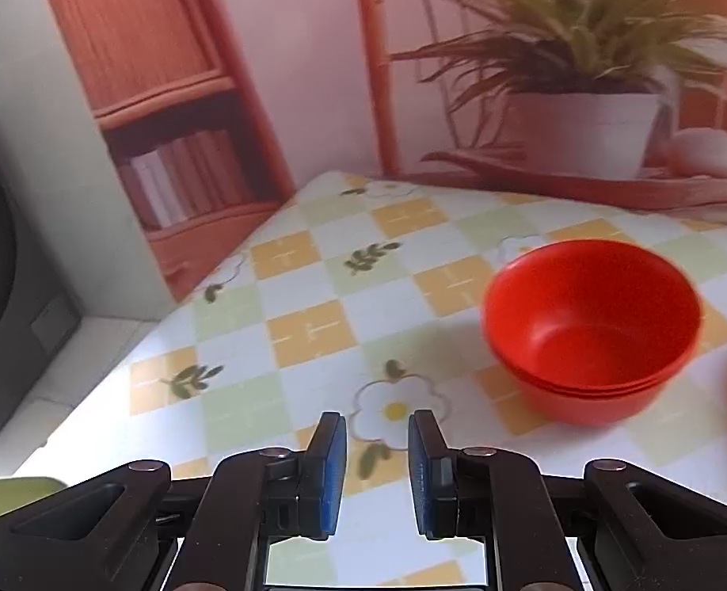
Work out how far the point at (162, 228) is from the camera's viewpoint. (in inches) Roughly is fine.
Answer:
28 in.
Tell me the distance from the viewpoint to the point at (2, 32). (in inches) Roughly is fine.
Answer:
38 in.
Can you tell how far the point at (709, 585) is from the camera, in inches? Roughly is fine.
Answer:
2 in.
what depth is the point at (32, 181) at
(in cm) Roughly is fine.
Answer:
121 cm.
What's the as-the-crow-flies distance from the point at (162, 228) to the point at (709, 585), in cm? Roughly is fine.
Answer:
74 cm.
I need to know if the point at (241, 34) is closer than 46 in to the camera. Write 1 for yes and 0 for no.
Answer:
1
